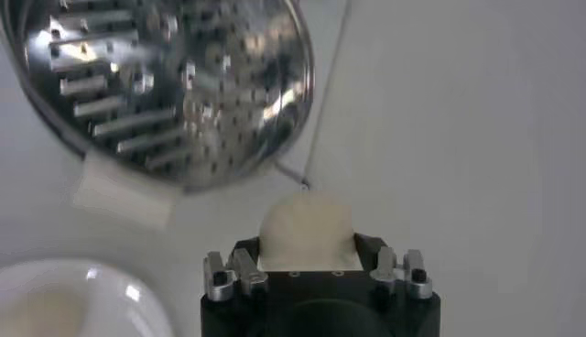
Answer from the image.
The range from the camera to the surface at (457,48) is 45 cm.
The surface at (463,288) is farther from the camera than the bun at (307,232) by 12 cm.
The photo places the surface at (493,121) at a depth of 37 cm.
